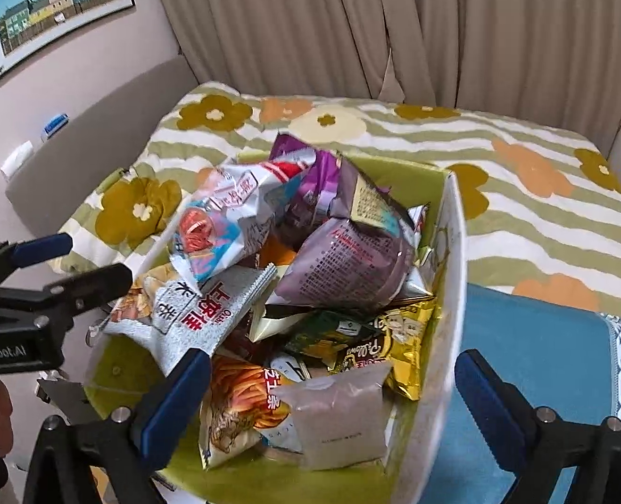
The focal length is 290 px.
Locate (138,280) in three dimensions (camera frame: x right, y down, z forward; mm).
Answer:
(-142, 21, 208)

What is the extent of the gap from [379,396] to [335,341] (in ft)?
0.198

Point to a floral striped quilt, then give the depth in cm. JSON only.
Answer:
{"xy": [542, 183], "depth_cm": 62.9}

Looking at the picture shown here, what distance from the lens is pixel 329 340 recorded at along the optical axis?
22.2 cm

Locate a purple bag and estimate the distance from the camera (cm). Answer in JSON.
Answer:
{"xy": [349, 259], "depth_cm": 18.6}

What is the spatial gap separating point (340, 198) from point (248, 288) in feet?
0.301

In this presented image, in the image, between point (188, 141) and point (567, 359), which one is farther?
point (188, 141)

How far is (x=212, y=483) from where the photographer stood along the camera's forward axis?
0.134 metres

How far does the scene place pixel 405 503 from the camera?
0.098 metres

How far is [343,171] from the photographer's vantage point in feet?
0.628

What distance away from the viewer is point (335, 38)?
3.367 feet

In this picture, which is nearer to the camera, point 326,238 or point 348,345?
point 326,238

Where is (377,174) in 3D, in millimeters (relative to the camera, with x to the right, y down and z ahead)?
(69, -82, 289)

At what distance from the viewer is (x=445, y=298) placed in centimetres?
19.2

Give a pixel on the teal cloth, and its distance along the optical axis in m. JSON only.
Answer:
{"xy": [566, 372], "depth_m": 0.202}

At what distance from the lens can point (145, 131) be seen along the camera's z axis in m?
1.013

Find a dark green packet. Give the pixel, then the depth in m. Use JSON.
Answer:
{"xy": [330, 333], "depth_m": 0.212}

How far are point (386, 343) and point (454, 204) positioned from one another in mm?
131

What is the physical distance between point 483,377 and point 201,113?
3.986 ft

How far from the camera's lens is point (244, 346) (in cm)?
21.5

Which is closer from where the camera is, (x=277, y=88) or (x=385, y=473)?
(x=385, y=473)
